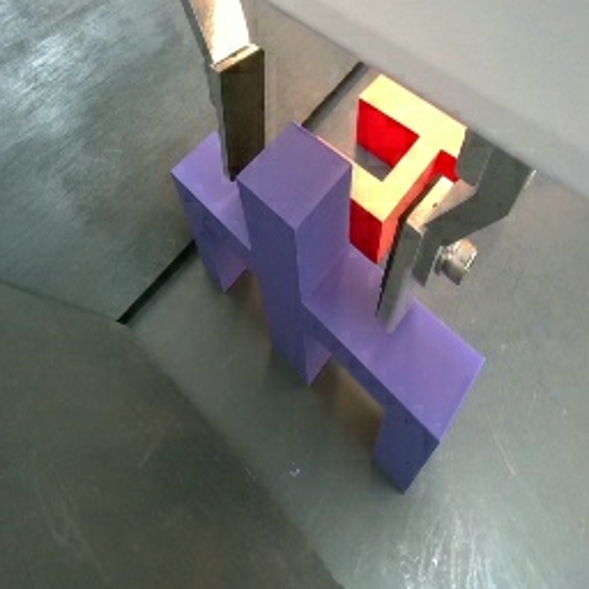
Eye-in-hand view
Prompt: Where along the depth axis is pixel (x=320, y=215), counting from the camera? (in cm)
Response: 12.7cm

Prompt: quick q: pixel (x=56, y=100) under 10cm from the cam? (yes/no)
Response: no

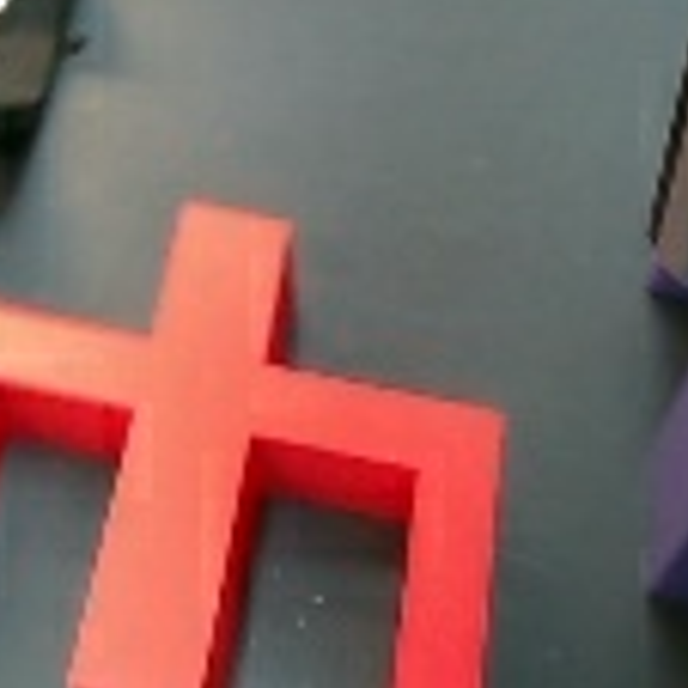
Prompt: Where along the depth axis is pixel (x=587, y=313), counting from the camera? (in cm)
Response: 29.2cm

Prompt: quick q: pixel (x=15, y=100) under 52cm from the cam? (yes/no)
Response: yes

